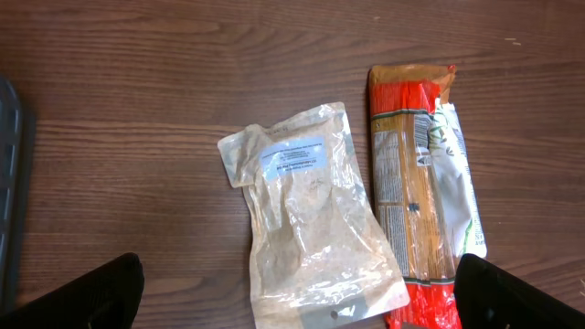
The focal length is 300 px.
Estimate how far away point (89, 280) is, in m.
0.073
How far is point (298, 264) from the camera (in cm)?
29.4
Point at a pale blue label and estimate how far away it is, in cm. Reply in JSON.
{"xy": [293, 155], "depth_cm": 30.9}
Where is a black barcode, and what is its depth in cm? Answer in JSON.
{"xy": [421, 118], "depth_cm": 31.2}
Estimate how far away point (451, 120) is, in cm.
35.1
